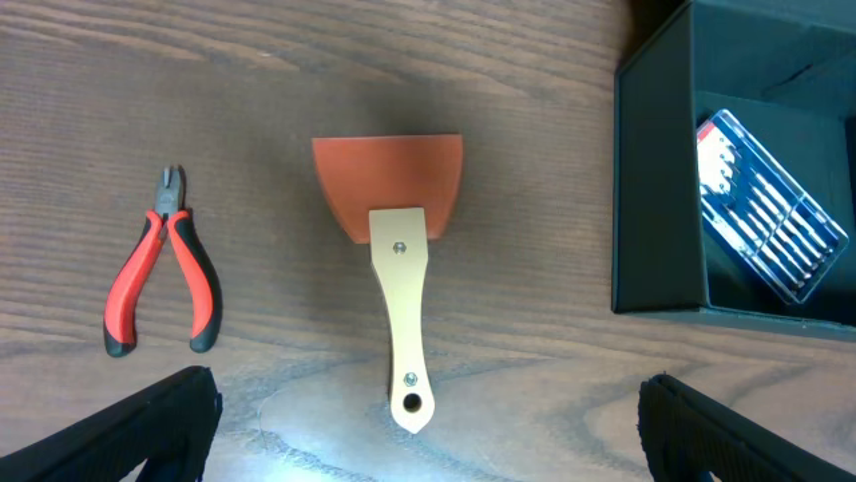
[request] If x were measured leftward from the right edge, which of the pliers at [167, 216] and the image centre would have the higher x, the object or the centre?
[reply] the object
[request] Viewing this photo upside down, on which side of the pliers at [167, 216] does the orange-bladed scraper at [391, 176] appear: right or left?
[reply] left
